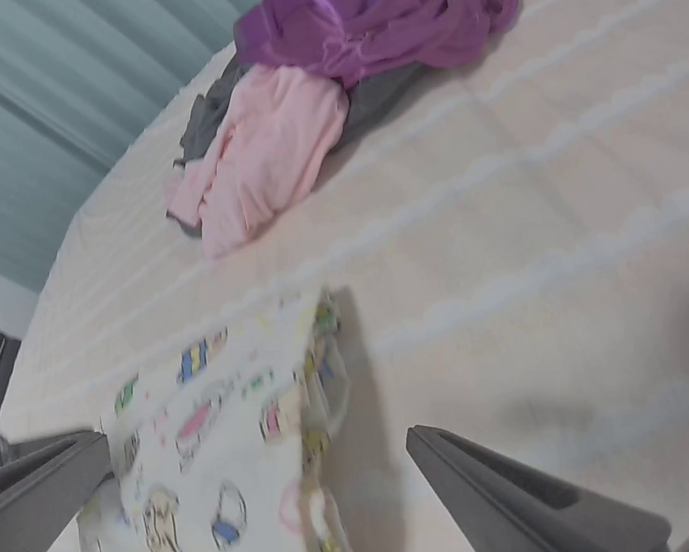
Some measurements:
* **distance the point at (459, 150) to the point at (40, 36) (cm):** 174.6
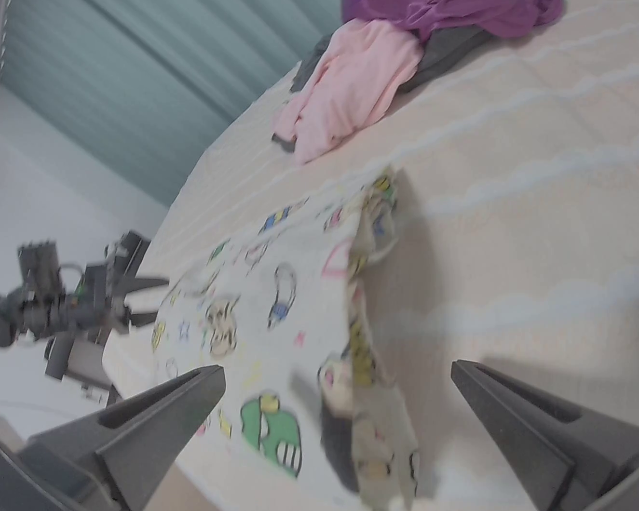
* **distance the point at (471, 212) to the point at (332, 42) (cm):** 25.2
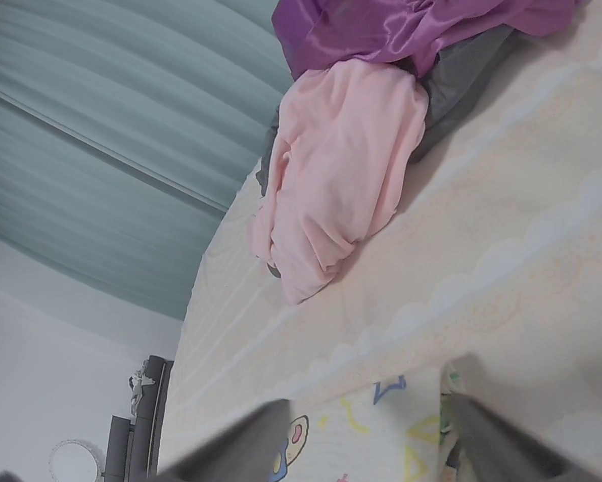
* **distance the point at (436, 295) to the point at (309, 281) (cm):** 11.5
